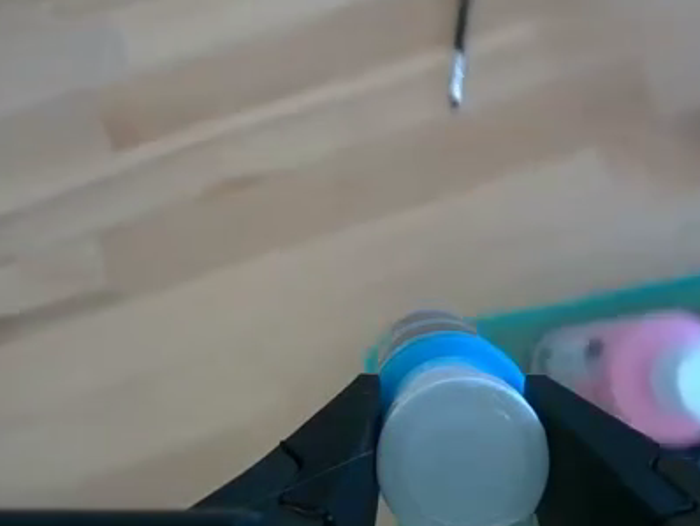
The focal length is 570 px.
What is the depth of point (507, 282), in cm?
36.2
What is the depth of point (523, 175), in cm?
36.8
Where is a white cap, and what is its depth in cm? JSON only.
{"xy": [465, 445], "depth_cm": 8.8}
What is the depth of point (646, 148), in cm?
37.3
